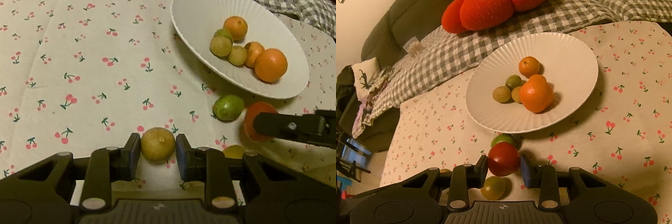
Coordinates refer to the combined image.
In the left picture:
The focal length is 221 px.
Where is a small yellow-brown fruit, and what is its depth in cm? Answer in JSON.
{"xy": [158, 144], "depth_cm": 15.2}
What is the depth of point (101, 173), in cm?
8.0
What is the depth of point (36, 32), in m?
0.239
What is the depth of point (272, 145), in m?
0.217
